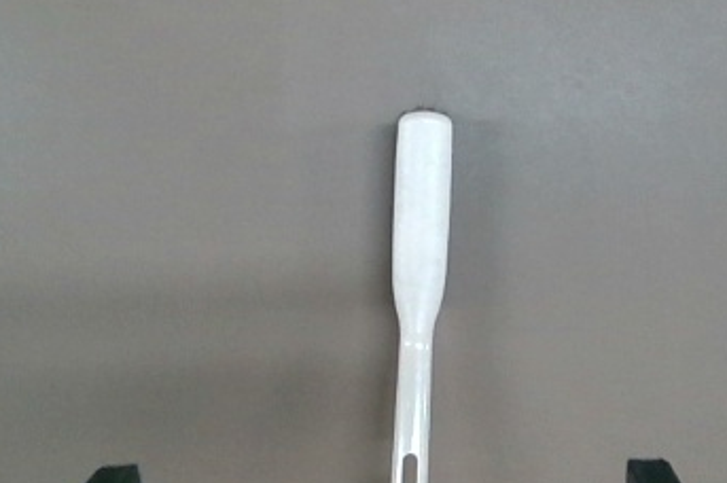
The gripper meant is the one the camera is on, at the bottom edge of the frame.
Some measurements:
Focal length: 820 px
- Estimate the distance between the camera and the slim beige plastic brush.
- 22.8 in
